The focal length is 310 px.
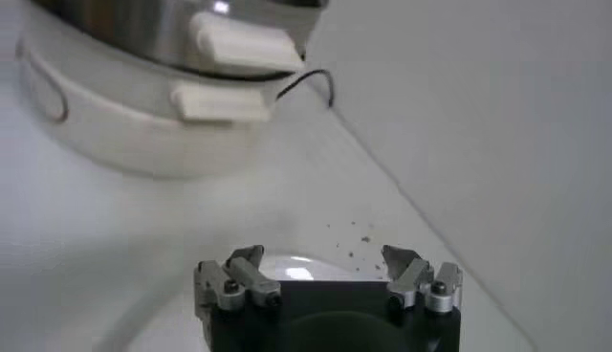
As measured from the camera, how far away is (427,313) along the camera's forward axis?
14.5cm

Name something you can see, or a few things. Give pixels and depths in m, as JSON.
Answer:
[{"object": "plate", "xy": [287, 266], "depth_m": 0.332}, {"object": "steamer", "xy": [143, 57], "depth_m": 0.241}]

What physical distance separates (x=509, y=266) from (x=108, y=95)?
522mm

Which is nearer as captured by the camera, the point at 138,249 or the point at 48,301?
the point at 48,301

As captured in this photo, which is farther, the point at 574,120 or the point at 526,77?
the point at 526,77

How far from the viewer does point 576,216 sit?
369 millimetres

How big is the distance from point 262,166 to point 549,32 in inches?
15.33

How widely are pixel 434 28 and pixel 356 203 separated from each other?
0.299m

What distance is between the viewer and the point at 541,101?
385 mm

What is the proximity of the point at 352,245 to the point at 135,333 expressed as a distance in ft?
0.846

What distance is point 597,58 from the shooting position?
342mm

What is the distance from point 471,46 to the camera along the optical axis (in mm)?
443

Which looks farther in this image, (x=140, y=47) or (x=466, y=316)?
(x=466, y=316)

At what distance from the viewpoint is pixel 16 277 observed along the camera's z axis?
0.240 m

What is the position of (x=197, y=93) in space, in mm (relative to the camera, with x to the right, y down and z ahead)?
(-94, -71, 262)

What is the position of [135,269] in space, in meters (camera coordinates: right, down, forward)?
(-0.157, 0.082, 0.279)

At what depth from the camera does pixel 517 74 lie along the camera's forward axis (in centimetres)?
40.2

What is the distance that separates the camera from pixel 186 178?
0.361 meters
